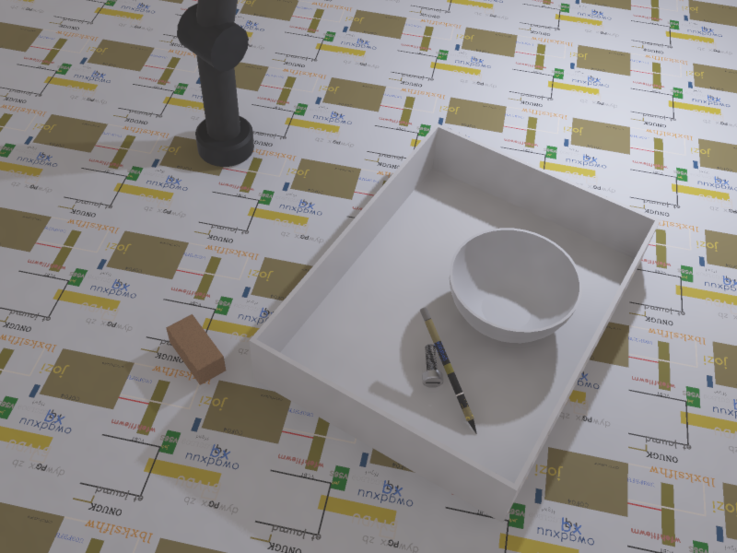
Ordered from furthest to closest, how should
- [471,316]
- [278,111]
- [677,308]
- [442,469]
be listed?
[278,111], [677,308], [471,316], [442,469]

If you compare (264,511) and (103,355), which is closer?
(264,511)

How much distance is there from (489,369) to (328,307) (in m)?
0.197

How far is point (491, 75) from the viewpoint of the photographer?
49.05 inches

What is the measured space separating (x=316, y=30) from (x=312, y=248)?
0.447m

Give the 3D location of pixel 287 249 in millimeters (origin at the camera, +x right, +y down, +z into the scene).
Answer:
(-99, -33, 1014)

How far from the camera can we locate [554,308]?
0.950 m

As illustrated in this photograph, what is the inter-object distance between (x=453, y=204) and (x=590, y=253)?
18.3 centimetres

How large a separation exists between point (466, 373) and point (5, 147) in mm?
682

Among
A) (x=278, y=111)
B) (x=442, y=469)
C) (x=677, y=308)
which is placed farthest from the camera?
(x=278, y=111)

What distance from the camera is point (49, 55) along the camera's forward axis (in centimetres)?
122.7

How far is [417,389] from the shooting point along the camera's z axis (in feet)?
2.937

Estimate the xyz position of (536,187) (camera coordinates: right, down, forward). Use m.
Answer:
(0.210, -0.111, 1.034)

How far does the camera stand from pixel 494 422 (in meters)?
0.874

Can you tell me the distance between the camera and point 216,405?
875 mm

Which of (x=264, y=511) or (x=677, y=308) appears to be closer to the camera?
(x=264, y=511)

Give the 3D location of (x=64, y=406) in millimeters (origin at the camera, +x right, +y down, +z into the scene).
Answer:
(-319, 137, 866)

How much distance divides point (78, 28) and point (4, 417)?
677 millimetres

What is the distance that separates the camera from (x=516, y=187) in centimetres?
105.2

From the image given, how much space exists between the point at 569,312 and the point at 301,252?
0.330 meters

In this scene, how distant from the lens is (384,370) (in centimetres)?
90.8

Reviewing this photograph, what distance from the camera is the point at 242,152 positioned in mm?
1087

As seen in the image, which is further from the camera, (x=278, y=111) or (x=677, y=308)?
(x=278, y=111)
